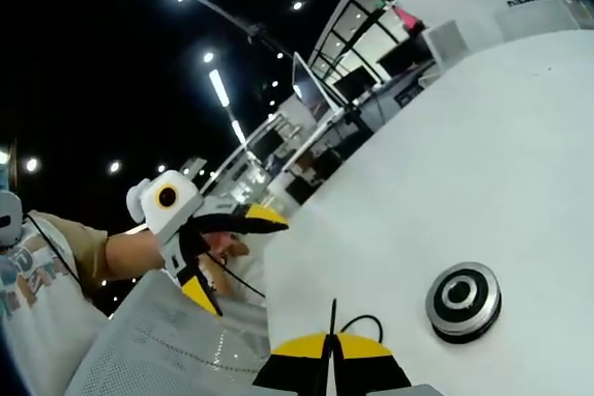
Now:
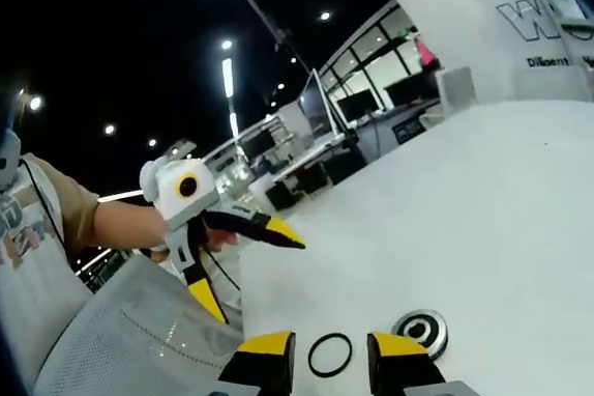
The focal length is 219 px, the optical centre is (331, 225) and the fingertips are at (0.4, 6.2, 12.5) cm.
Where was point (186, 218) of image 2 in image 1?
[175, 227]
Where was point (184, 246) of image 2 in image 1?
[177, 253]
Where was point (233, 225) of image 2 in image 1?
[220, 224]
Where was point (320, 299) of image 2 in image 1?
[344, 281]
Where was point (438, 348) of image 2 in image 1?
[491, 312]
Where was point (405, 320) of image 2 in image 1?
[442, 281]
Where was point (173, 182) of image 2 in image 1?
[153, 196]
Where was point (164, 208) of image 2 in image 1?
[151, 224]
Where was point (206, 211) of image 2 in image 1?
[193, 218]
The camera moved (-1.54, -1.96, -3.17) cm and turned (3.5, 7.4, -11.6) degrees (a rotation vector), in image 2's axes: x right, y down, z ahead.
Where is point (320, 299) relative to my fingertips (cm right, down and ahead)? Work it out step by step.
Match in image 1: (344, 281)
Lens distortion: small
Without the rotation = (344, 281) rotated by (-3.5, -7.4, 11.6) degrees = (303, 294)
Shift in x = 303 - 320 = -17 px
Pixels from centre = 303 - 331 = -28 px
Depth = (focal length × move right - pixels from centre × move ahead) / shift = (219 × (-1.54) - (-28) × (-3.17)) / (-17) = (-337.26 - 88.76) / (-17) = -426.02 / (-17) = 25.1 cm
Right of the camera ≈ -1.3 cm
Down from the camera ≈ 8.8 cm
From the fingertips = (right, down, depth) - fingertips = (-1.3, 8.8, 25.1) - (0.4, 6.2, 12.5) = (-1.7, 2.6, 12.6) cm
Between the fingers? no
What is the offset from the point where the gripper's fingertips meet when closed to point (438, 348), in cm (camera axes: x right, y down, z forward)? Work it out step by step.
Match in image 1: (491, 312)
Lens distortion: too large to triangulate
Depth ≈ 11.4 cm
Right of the camera ≈ 7.0 cm
Down from the camera ≈ 8.1 cm
From the fingertips = (right, down, depth) - fingertips = (7.0, 8.1, 11.4) - (0.4, 6.2, 12.5) = (6.6, 1.9, -1.1) cm
Between the fingers? no
